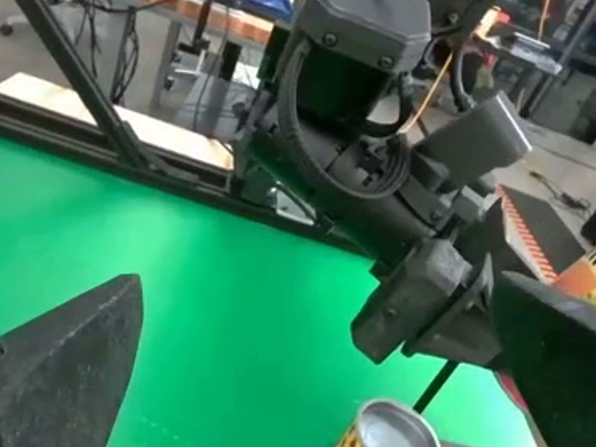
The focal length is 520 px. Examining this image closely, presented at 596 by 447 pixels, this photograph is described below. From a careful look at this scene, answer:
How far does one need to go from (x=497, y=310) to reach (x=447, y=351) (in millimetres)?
151

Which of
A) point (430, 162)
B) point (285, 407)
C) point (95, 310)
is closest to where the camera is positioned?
point (95, 310)

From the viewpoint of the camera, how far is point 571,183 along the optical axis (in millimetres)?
3929

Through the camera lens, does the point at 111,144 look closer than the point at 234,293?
No

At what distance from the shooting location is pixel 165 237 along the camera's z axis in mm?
540

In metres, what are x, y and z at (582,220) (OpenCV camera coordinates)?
(1.946, -0.023, 3.619)

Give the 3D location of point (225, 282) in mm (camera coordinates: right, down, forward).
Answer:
(-73, 59, 516)

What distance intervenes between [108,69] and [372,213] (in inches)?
62.14

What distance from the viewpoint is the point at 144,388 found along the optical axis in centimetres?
38.4

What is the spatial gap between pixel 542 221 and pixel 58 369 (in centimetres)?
364.2

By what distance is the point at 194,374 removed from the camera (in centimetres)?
41.1

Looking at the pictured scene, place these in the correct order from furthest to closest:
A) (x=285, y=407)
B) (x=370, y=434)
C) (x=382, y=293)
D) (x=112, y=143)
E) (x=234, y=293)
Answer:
1. (x=112, y=143)
2. (x=234, y=293)
3. (x=285, y=407)
4. (x=370, y=434)
5. (x=382, y=293)

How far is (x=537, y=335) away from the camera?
3.63 inches

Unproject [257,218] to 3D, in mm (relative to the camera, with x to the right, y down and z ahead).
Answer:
(-50, -6, 629)

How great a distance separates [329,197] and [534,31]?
435.8cm

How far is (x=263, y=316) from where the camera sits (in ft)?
1.632

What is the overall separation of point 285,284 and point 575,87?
14.936 feet

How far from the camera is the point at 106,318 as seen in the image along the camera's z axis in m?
0.086

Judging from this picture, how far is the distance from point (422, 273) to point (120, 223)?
39.1cm

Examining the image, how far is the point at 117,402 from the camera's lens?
0.093 meters

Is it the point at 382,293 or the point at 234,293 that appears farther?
the point at 234,293

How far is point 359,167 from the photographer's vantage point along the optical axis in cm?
27.8
